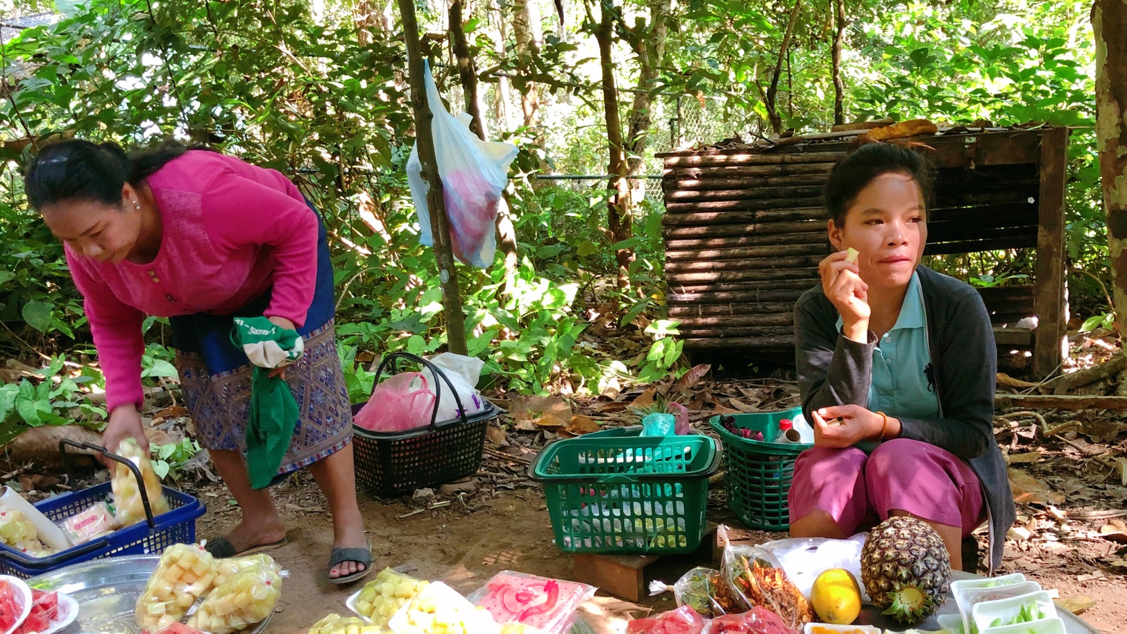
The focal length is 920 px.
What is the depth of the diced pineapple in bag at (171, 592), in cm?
292.2
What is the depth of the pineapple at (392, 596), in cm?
276.4
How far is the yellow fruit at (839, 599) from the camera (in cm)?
252.3
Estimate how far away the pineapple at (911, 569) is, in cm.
244.5
